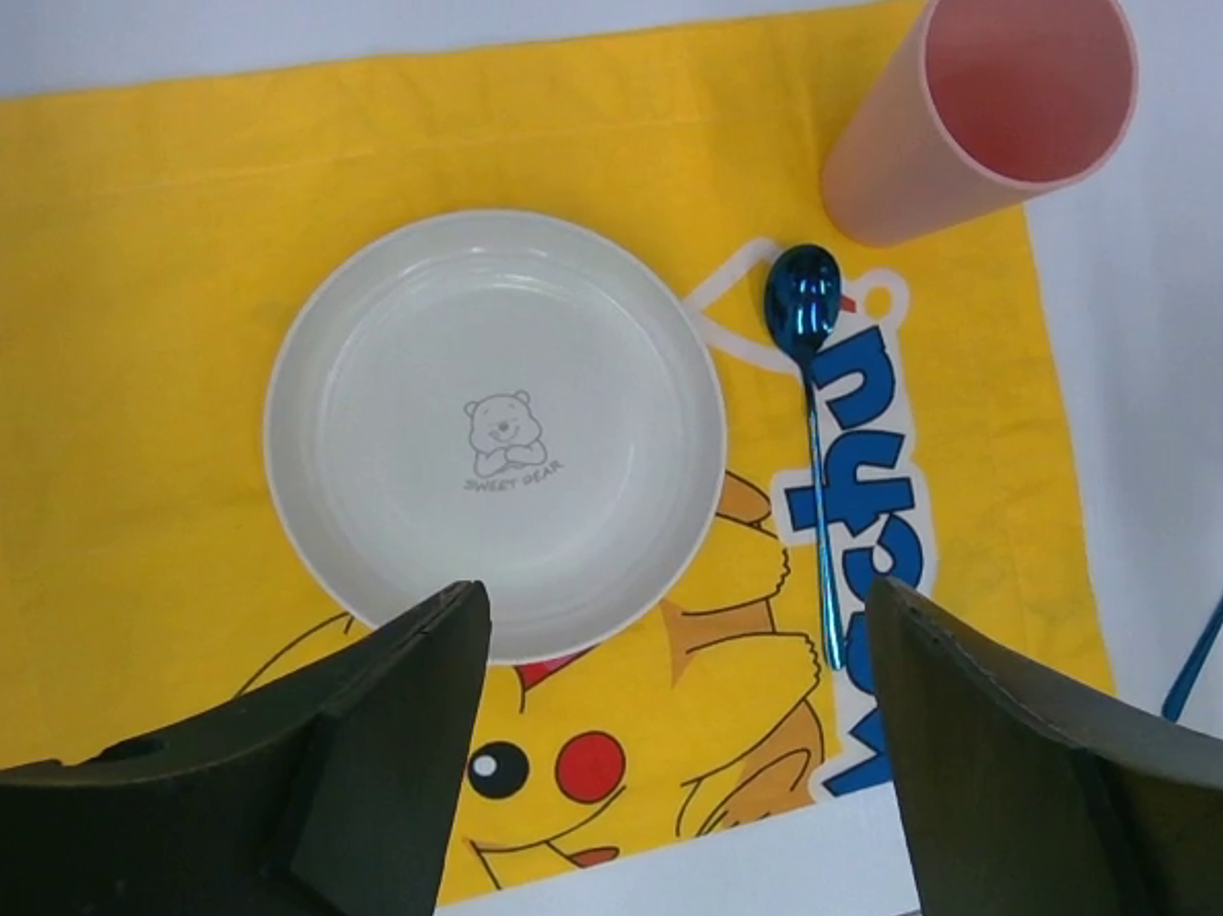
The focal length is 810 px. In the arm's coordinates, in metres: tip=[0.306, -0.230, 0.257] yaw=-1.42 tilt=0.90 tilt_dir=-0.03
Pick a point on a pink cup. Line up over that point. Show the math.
Pink cup: at (989, 124)
Going straight down, the gripper lands at: (572, 544)
Error right in the image: about 0.182 m
Error up in the image: about 0.188 m
Image right, in the arm's axes = (cos(yaw), sin(yaw)) = (cos(-1.42), sin(-1.42)) = (0.150, -0.989)
Image up, in the arm's axes = (-sin(yaw), cos(yaw)) = (0.989, 0.150)
Move = error right * image right + error up * image up = 0.182 * (0.150, -0.989) + 0.188 * (0.989, 0.150) = (0.213, -0.152) m
New position = tip + move = (0.306, -0.230) + (0.213, -0.152) = (0.519, -0.382) m
Distance to move = sqrt(0.213^2 + (-0.152)^2) = 0.262 m
Lined up before moving (within 0.02 m)? 0.262 >= 0.02, so no
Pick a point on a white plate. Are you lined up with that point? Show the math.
White plate: at (497, 433)
Going straight down, the gripper lands at: (572, 544)
Error right in the image: about -0.035 m
Error up in the image: about 0.052 m
Image right, in the arm's axes = (cos(yaw), sin(yaw)) = (cos(-1.42), sin(-1.42)) = (0.150, -0.989)
Image up, in the arm's axes = (-sin(yaw), cos(yaw)) = (0.989, 0.150)
Move = error right * image right + error up * image up = -0.035 * (0.150, -0.989) + 0.052 * (0.989, 0.150) = (0.046, 0.042) m
New position = tip + move = (0.306, -0.230) + (0.046, 0.042) = (0.352, -0.188) m
Distance to move = sqrt(0.046^2 + 0.042^2) = 0.062 m
Lined up (within 0.02 m)? 0.062 >= 0.02, so no
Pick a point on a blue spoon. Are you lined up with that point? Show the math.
Blue spoon: at (816, 474)
Going straight down, the gripper lands at: (572, 544)
Error right in the image: about 0.122 m
Error up in the image: about 0.033 m
Image right, in the arm's axes = (cos(yaw), sin(yaw)) = (cos(-1.42), sin(-1.42)) = (0.150, -0.989)
Image up, in the arm's axes = (-sin(yaw), cos(yaw)) = (0.989, 0.150)
Move = error right * image right + error up * image up = 0.122 * (0.150, -0.989) + 0.033 * (0.989, 0.150) = (0.051, -0.116) m
New position = tip + move = (0.306, -0.230) + (0.051, -0.116) = (0.357, -0.346) m
Distance to move = sqrt(0.051^2 + (-0.116)^2) = 0.127 m
Lined up (within 0.02 m)? 0.127 >= 0.02, so no
